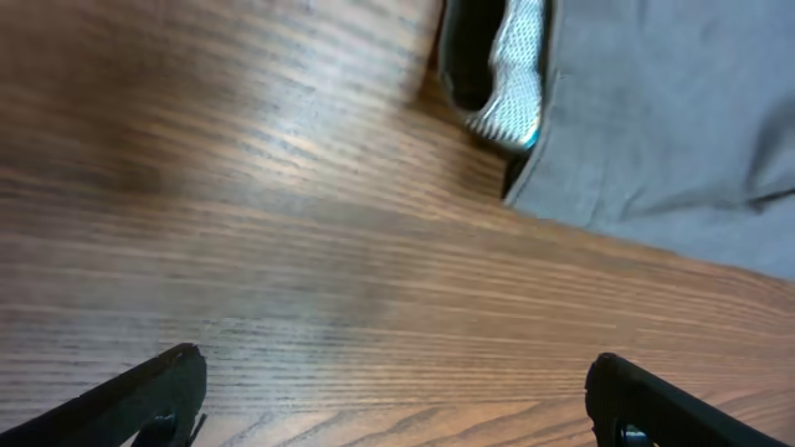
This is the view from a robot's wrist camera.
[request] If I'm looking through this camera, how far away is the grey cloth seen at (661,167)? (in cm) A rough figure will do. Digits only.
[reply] 20
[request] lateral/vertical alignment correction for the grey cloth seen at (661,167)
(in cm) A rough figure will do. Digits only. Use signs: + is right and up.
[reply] 13, 1
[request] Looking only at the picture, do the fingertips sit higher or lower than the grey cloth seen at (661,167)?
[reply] lower
